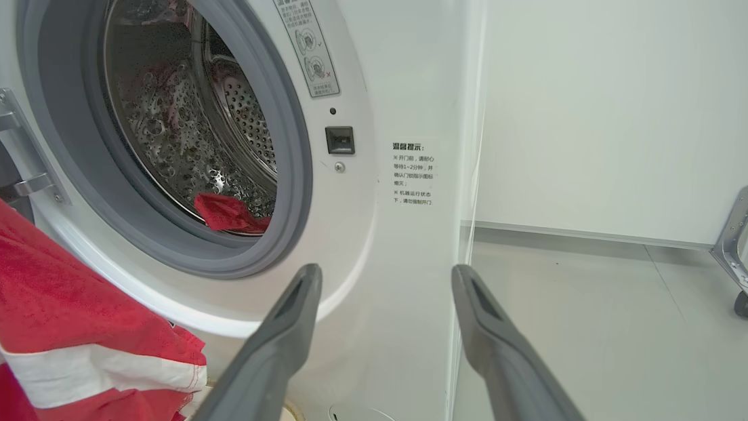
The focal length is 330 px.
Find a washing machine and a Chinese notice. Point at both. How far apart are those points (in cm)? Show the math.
Washing machine: at (293, 106), depth ≈ 24.2 cm
Chinese notice: at (414, 173), depth ≈ 22.4 cm
Difference across the image ≈ 10.1 cm
Depth difference = 24.2 − 22.4 = 1.8 cm
Straight-line distance = √(difference across the image² + depth difference²) = √(10.1² + 1.8²) = 10.3 cm
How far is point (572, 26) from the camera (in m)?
0.589
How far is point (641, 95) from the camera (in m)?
0.614
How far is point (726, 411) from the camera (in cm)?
47.9
